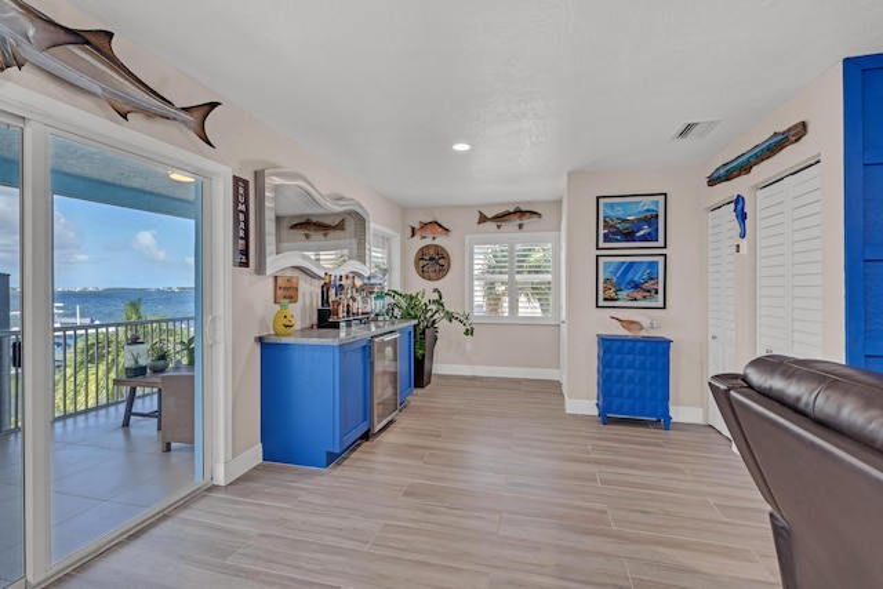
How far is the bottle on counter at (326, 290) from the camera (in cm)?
383.2
